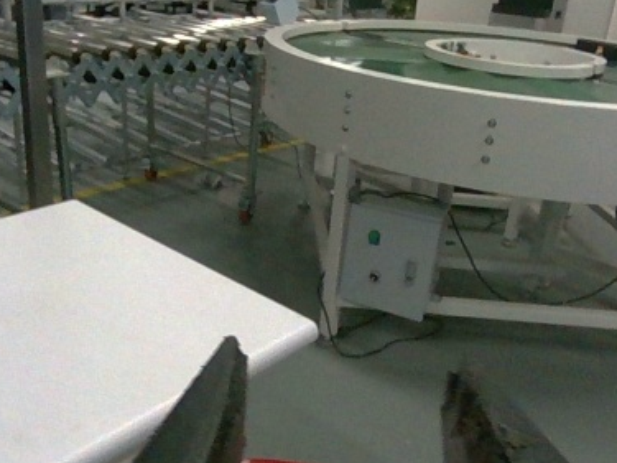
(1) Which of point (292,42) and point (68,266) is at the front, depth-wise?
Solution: Point (68,266), I think.
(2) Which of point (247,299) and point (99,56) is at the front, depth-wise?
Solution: Point (247,299), I think.
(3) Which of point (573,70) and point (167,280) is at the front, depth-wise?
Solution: Point (167,280), I think.
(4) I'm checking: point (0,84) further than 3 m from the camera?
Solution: no
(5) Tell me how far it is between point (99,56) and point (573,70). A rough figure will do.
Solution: Looks like 1.4 m.
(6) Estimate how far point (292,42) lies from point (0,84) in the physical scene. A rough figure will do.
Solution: approx 0.9 m
